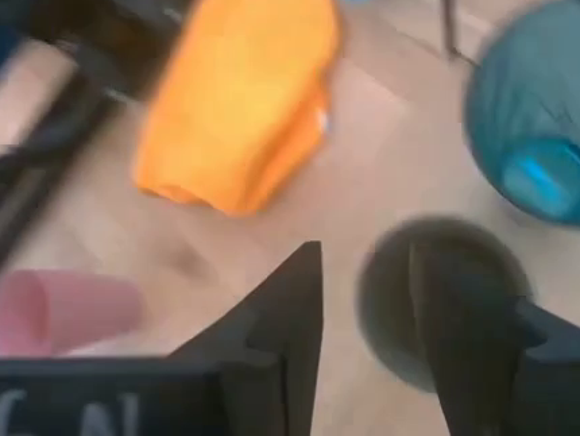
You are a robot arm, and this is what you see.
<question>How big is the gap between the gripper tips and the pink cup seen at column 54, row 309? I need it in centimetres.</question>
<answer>33.4 centimetres</answer>
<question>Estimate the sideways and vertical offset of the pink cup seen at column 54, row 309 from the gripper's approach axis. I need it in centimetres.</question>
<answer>left by 22.8 centimetres and down by 15.0 centimetres</answer>
